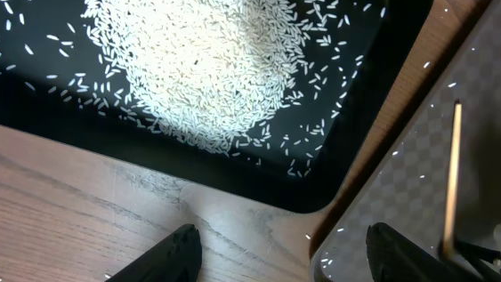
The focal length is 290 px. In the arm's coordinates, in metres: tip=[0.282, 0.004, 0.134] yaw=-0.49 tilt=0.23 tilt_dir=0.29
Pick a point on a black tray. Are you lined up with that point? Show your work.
Black tray: pixel (33, 112)
Going straight down, the gripper lands at: (251, 126)
Offset right in the picture ≈ -0.149 m
Offset up in the picture ≈ 0.018 m
Picture right, in the arm's axes = (cos(yaw), sin(yaw)) = (cos(-0.49), sin(-0.49)) = (0.882, -0.471)
Picture up, in the arm's axes = (-sin(yaw), cos(yaw)) = (0.471, 0.882)
Move = offset right × picture right + offset up × picture up = -0.149 × (0.882, -0.471) + 0.018 × (0.471, 0.882) = (-0.123, 0.086) m
New position = tip + move = (0.282, 0.004) + (-0.123, 0.086) = (0.159, 0.090) m
Length of the move = √((-0.123)² + 0.086²) = 0.150 m
Lined up (within 0.02 m)? 0.150 ≥ 0.02, so no
